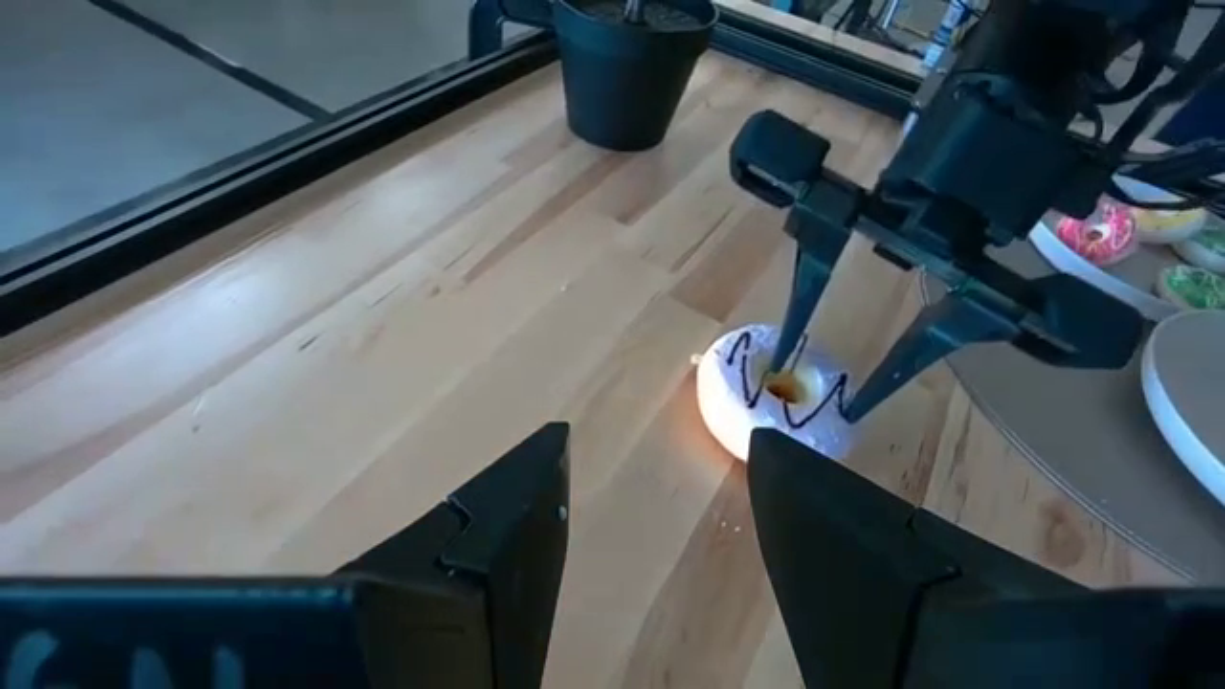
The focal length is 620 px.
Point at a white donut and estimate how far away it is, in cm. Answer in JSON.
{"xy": [730, 418], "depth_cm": 30.0}
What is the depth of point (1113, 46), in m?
0.223
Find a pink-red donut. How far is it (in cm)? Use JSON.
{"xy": [1099, 238], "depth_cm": 47.1}
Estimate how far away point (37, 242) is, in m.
0.328
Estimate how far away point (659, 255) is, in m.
0.419
